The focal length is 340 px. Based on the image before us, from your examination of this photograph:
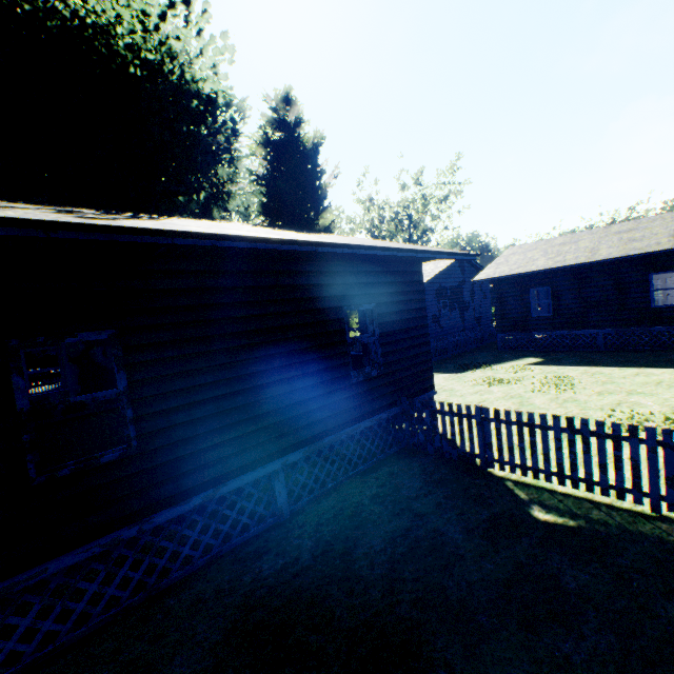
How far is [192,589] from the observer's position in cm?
450

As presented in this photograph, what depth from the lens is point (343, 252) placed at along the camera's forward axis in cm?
530

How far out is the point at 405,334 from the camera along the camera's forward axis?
8.40 metres

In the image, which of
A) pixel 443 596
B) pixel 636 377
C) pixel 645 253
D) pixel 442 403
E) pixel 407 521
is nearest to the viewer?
pixel 443 596

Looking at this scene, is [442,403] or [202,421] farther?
[442,403]

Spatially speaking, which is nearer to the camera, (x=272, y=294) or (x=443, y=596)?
(x=443, y=596)

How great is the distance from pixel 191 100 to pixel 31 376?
33.2 metres

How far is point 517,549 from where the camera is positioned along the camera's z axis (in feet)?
14.8

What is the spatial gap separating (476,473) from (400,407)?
2101 mm

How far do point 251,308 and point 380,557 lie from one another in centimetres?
415

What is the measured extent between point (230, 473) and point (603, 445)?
5784 millimetres

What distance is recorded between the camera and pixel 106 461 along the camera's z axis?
13.6 ft

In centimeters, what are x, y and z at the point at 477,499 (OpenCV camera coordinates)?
(239, 276, 573)

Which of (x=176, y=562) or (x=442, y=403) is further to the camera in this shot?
(x=442, y=403)

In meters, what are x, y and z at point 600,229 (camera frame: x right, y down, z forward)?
(15.78, -6.46, 20.16)

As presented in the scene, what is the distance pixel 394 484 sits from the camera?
654 centimetres

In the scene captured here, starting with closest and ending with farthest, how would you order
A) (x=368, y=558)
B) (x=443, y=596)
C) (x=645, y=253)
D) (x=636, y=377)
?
1. (x=443, y=596)
2. (x=368, y=558)
3. (x=636, y=377)
4. (x=645, y=253)

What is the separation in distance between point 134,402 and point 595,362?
56.6 feet

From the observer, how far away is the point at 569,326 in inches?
709

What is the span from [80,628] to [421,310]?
8322mm

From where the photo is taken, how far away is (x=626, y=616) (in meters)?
3.43

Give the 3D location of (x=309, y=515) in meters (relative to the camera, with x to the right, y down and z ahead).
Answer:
(-0.49, 3.11, 5.86)

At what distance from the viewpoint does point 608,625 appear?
3.36 metres
